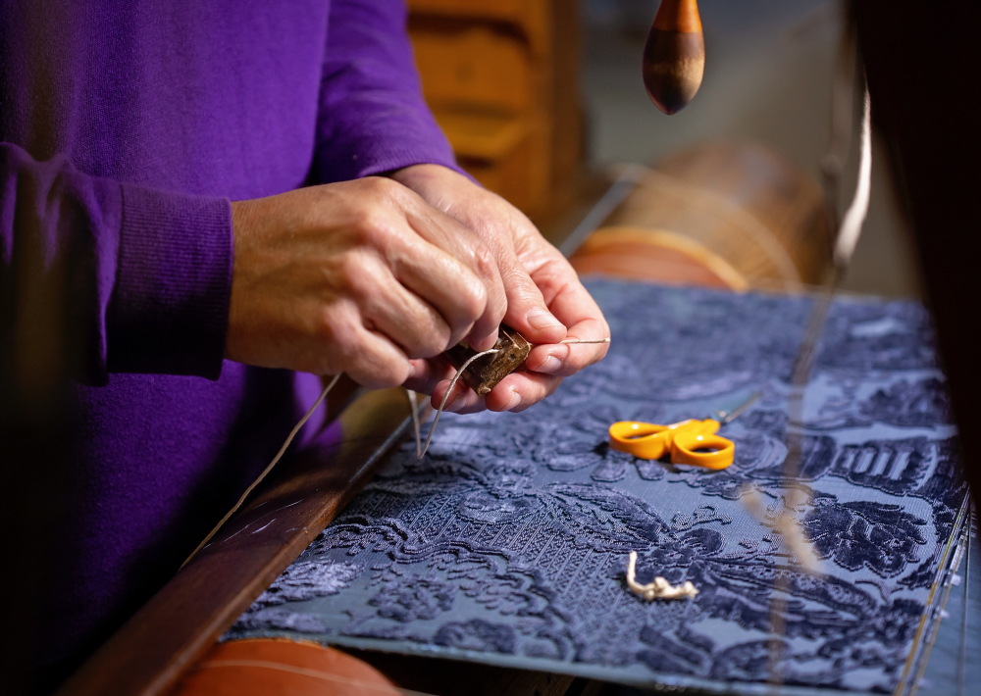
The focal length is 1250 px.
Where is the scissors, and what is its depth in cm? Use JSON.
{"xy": [680, 438], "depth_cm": 63.2}
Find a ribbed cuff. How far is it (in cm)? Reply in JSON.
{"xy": [171, 284], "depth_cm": 50.9}
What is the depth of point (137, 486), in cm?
60.1
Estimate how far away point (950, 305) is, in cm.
44.1
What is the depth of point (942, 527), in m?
0.562
